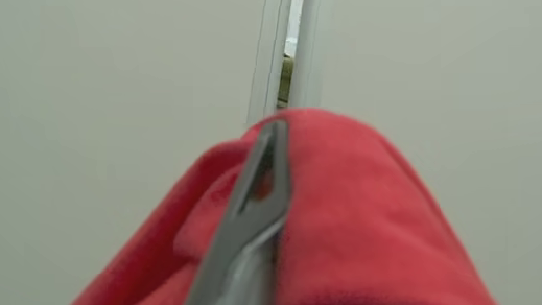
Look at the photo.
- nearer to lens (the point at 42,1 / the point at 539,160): The point at 42,1.
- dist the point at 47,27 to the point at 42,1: 27 millimeters.
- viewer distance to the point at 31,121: 522 millimeters.
